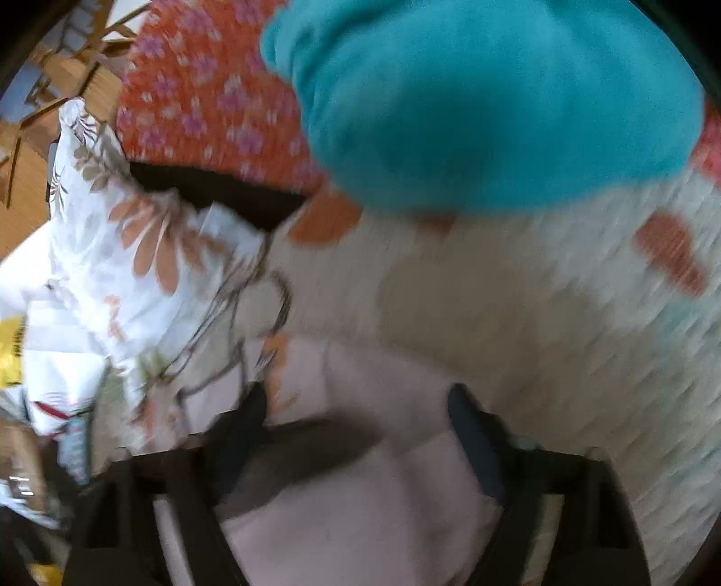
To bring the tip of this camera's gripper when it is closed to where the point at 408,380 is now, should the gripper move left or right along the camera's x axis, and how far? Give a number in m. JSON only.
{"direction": "right", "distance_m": 0.029}

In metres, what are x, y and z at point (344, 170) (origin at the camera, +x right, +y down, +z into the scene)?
(-0.007, -0.088, 0.160)

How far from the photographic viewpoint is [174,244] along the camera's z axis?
270mm

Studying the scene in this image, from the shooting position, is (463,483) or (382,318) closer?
(463,483)

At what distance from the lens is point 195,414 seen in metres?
0.29

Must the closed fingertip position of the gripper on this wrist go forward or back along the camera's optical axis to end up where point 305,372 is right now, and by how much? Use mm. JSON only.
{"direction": "forward", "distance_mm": 74}

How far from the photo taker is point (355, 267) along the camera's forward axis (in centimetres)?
21.6

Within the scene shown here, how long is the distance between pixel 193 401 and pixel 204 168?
29.9 centimetres

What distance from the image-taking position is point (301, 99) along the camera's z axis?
152mm

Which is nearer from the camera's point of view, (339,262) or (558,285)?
(558,285)

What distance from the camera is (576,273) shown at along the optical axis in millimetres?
121

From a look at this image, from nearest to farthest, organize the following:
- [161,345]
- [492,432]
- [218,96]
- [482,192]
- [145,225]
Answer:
[492,432]
[482,192]
[218,96]
[145,225]
[161,345]

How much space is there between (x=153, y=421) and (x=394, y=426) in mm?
450

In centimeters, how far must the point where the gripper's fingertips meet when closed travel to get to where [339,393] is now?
5.5

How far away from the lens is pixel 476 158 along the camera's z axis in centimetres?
11.4

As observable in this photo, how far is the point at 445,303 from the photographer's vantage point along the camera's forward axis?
0.16 metres

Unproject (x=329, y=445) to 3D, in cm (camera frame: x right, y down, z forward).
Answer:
(-1.7, 8.6, 16.1)

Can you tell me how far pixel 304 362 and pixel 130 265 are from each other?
0.868 feet

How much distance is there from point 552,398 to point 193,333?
1.306ft

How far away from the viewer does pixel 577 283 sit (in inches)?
4.68

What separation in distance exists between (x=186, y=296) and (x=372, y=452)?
0.29m

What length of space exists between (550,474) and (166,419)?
465 mm

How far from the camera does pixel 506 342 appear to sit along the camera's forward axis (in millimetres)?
134

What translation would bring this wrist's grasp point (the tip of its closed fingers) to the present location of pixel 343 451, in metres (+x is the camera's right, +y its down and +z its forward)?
(-0.009, 0.050, 0.024)

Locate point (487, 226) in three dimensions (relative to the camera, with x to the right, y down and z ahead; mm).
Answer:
(85, -54, 160)

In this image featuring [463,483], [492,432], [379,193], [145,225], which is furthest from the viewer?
[145,225]

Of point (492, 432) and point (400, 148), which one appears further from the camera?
point (400, 148)
